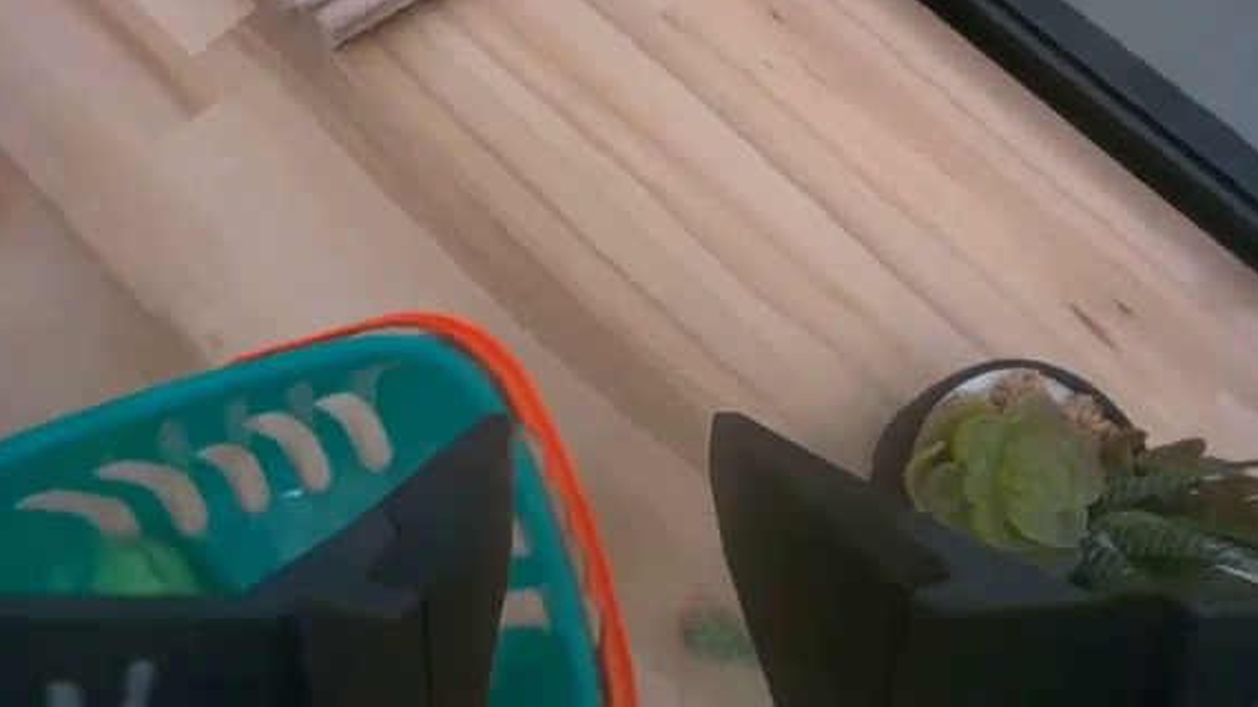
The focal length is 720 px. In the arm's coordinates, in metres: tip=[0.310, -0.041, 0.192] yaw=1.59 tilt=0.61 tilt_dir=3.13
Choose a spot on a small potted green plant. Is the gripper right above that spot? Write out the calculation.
Small potted green plant: pixel (1015, 475)
Where the gripper would land: (581, 468)
Offset right in the image ≈ 0.148 m
Offset up in the image ≈ -0.002 m
Image right, in the arm's axes = (cos(yaw), sin(yaw)) = (cos(1.59), sin(1.59)) = (-0.019, 1.000)
Image up, in the arm's axes = (-sin(yaw), cos(yaw)) = (-1.000, -0.019)
Move = offset right * image right + offset up * image up = 0.148 * (-0.019, 1.000) + (-0.002) * (-1.000, -0.019) = (-0.001, 0.148) m
Goal = tip + move = (0.310, -0.041) + (-0.001, 0.148) = (0.309, 0.107) m
Distance to move = sqrt((-0.001)^2 + 0.148^2) = 0.148 m
Lined up (within 0.02 m)? 0.148 >= 0.02, so no
